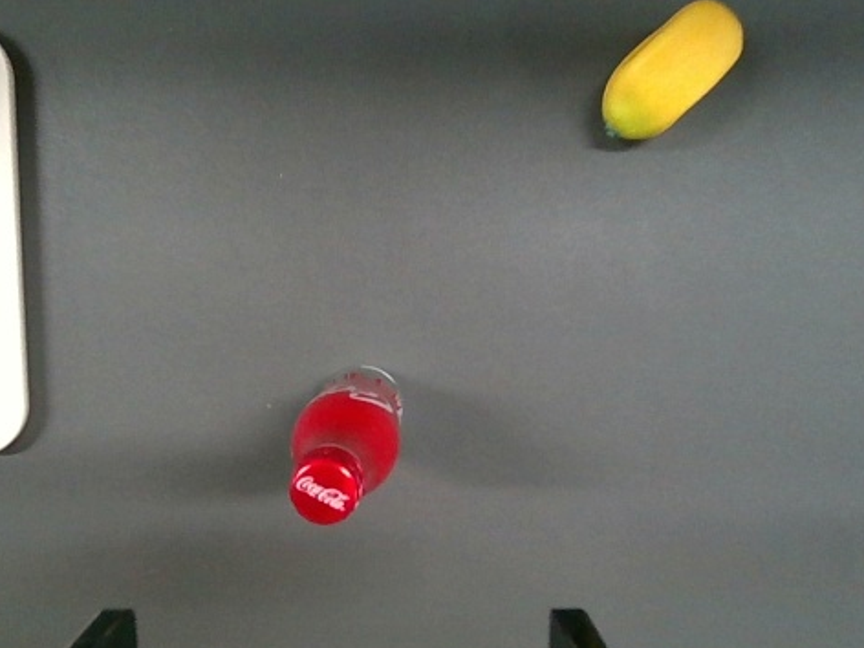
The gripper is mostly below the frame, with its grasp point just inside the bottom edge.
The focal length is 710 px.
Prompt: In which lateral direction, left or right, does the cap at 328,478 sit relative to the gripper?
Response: left

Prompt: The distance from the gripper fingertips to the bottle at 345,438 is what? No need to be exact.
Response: 6 inches

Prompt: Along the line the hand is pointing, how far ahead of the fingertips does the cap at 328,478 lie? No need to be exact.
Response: 4 inches

